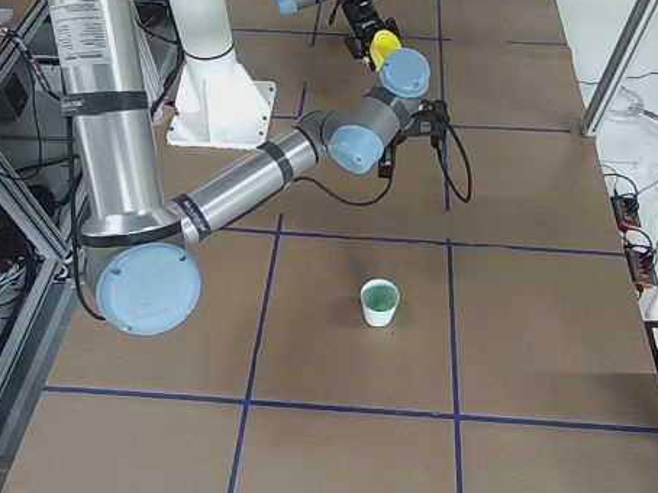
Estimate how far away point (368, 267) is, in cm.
120.3
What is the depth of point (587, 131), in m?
1.413
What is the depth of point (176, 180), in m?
1.351
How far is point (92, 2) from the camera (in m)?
0.562
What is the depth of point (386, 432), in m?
0.990
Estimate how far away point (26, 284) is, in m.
2.023
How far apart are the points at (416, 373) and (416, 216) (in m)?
0.399
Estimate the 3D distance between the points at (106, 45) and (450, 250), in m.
0.849
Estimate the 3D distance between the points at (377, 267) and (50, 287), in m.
1.441
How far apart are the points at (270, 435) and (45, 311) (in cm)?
147.4
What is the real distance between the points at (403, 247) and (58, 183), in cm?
177.3
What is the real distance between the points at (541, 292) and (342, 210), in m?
0.489
